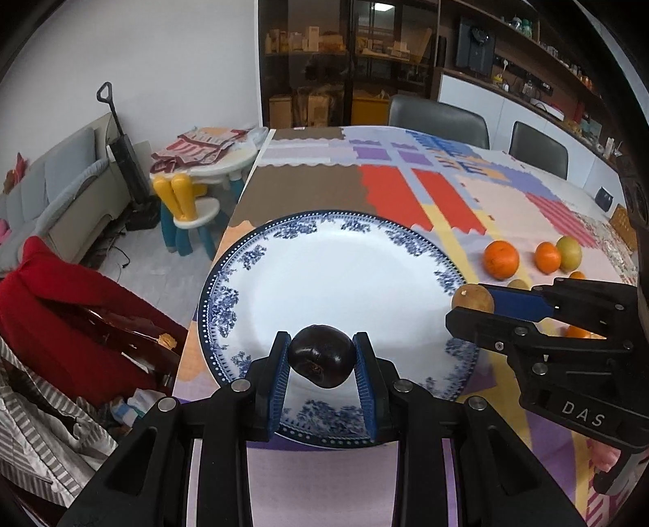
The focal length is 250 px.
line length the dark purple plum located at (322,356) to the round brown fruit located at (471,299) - 9.2 cm.
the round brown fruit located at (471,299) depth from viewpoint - 12.6 cm.
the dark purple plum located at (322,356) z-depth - 9.9 cm.
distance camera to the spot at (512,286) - 19.0 cm.
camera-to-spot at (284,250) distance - 22.7 cm.
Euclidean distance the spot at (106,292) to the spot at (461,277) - 39.9 cm.
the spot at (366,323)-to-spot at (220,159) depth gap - 84.7 cm.
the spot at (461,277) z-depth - 20.2 cm.
